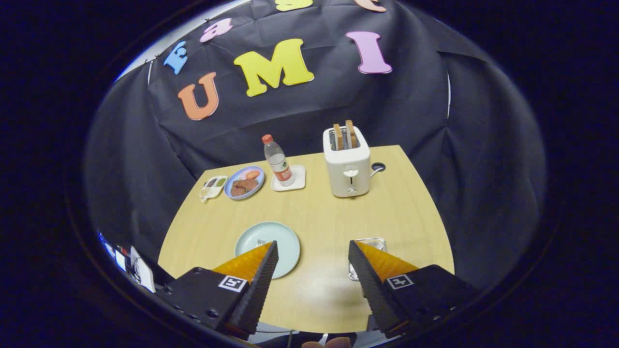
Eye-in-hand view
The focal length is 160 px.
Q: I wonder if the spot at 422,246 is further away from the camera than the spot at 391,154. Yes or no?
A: no
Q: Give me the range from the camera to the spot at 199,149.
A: 32.9 in
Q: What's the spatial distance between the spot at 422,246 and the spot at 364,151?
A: 13.4 in
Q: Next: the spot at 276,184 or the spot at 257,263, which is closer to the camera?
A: the spot at 257,263
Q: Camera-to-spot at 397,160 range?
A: 22.9 in
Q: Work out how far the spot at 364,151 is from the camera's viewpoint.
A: 15.4 in
